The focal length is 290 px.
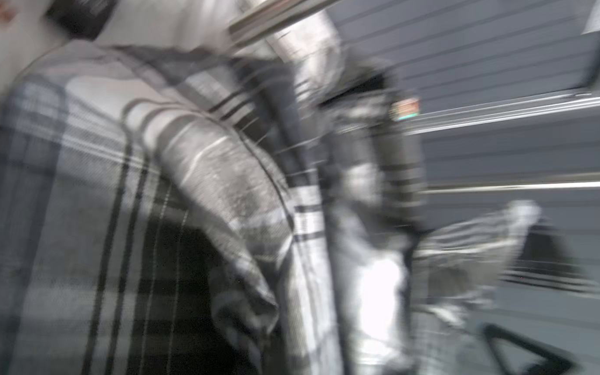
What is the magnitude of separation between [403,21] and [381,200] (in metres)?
0.483

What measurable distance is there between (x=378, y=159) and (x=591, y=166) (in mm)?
733

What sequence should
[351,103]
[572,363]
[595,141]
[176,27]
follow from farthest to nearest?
[595,141] → [572,363] → [176,27] → [351,103]

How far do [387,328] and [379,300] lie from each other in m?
0.017

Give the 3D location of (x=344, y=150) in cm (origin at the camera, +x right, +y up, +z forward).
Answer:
(3.0, 2.5, 21.3)

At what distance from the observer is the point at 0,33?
146 mm

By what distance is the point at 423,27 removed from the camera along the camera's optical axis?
0.587 meters

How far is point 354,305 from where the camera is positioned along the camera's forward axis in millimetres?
164

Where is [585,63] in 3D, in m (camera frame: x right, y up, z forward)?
(0.564, 0.235, 0.666)

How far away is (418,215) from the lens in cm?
22.8

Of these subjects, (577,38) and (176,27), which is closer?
(176,27)

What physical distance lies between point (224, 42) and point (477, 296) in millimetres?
284

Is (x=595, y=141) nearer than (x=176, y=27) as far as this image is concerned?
No

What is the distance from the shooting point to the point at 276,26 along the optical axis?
0.211 metres

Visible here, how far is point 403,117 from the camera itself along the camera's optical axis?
21.4 centimetres

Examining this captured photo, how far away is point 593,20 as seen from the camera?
40.5 cm

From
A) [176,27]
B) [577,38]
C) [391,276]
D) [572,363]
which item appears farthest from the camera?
[577,38]

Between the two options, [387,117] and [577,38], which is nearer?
[387,117]

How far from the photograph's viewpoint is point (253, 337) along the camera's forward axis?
87 mm

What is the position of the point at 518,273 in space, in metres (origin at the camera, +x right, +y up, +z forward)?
(0.189, -0.070, 0.291)

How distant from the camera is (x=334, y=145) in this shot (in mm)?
210

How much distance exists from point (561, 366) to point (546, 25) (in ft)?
1.798

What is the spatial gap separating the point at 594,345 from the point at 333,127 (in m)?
0.738
